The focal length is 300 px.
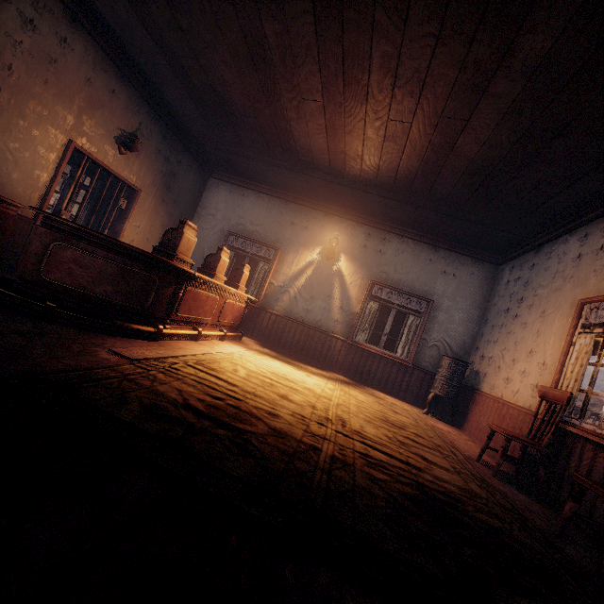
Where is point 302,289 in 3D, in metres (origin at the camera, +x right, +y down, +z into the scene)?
(0.01, -0.33, 7.76)

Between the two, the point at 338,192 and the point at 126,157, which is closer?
the point at 126,157

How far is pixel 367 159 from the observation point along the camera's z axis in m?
5.33

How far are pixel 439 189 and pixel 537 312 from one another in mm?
2636

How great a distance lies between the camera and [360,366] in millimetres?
7273

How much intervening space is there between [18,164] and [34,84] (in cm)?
110

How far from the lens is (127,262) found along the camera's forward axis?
131 inches

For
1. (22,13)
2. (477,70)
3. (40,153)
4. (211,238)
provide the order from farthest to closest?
1. (211,238)
2. (40,153)
3. (22,13)
4. (477,70)

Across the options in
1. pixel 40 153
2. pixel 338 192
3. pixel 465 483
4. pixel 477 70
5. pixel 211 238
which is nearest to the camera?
pixel 465 483

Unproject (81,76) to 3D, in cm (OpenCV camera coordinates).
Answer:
(-339, -346, 464)

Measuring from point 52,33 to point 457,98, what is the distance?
17.8ft

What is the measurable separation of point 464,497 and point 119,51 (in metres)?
7.53

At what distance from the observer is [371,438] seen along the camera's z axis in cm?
301

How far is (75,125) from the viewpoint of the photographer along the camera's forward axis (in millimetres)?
4789

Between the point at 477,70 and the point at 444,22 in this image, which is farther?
the point at 477,70

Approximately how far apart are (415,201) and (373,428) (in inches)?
182

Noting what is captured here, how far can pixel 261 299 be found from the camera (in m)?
7.88

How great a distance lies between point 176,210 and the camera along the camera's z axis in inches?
304

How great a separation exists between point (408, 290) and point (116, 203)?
6643 millimetres

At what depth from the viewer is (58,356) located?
221 cm

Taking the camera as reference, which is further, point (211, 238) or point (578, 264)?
point (211, 238)

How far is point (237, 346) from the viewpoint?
18.7ft

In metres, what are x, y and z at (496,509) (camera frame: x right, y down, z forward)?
(1.57, 1.67, 2.44)
